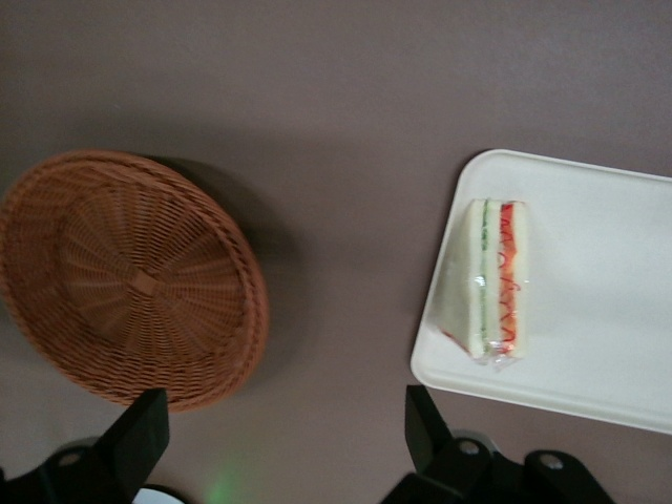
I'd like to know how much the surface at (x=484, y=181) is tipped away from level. Approximately 1 degree
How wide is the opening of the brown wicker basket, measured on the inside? Approximately 27.2 centimeters
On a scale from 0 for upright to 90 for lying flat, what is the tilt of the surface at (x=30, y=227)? Approximately 30 degrees
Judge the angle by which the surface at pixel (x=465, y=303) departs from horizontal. Approximately 83 degrees
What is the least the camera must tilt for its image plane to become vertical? Approximately 68 degrees
